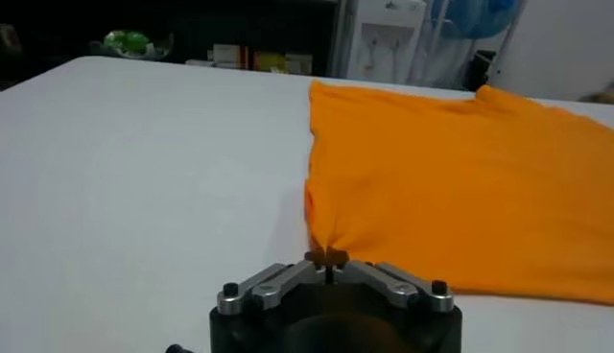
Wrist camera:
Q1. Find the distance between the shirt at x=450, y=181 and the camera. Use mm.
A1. 362mm.

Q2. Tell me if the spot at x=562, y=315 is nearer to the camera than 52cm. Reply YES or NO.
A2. YES.

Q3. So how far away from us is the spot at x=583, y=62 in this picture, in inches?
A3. 71.5in.

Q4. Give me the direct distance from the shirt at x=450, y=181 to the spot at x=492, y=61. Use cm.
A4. 149.1cm.

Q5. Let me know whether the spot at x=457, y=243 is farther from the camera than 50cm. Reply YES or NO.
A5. NO.

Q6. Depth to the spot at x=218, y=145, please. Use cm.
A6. 38.7cm.

